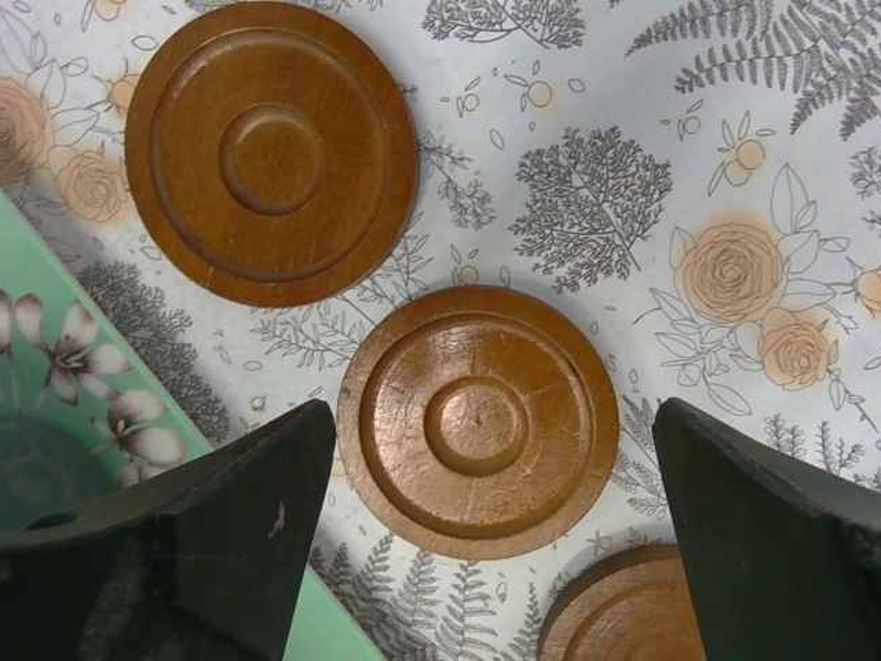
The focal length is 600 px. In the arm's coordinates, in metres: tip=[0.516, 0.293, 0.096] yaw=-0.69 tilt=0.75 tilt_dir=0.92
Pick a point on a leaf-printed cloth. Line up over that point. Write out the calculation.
Leaf-printed cloth: at (760, 175)
Where the gripper would land: (503, 358)
Offset right in the image ≈ 0.096 m
Offset up in the image ≈ 0.069 m
Image right, in the arm's axes = (cos(yaw), sin(yaw)) = (cos(-0.69), sin(-0.69)) = (0.771, -0.637)
Image up, in the arm's axes = (-sin(yaw), cos(yaw)) = (0.637, 0.771)
Move = offset right · image right + offset up · image up = 0.096 · (0.771, -0.637) + 0.069 · (0.637, 0.771) = (0.118, -0.008) m
Goal = tip + move = (0.516, 0.293) + (0.118, -0.008) = (0.634, 0.285) m
Distance to move = √(0.118² + (-0.008)²) = 0.118 m
Lined up already (within 0.02 m)? 0.118 ≥ 0.02, so no
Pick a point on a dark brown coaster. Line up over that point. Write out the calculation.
Dark brown coaster: at (274, 171)
Where the gripper would land: (503, 358)
Offset right in the image ≈ -0.085 m
Offset up in the image ≈ 0.072 m
Image right, in the arm's axes = (cos(yaw), sin(yaw)) = (cos(-0.69), sin(-0.69)) = (0.771, -0.637)
Image up, in the arm's axes = (-sin(yaw), cos(yaw)) = (0.637, 0.771)
Move = offset right · image right + offset up · image up = -0.085 · (0.771, -0.637) + 0.072 · (0.637, 0.771) = (-0.020, 0.110) m
Goal = tip + move = (0.516, 0.293) + (-0.020, 0.110) = (0.496, 0.403) m
Distance to move = √((-0.020)² + 0.110²) = 0.112 m
Lined up already (within 0.02 m)? 0.112 ≥ 0.02, so no
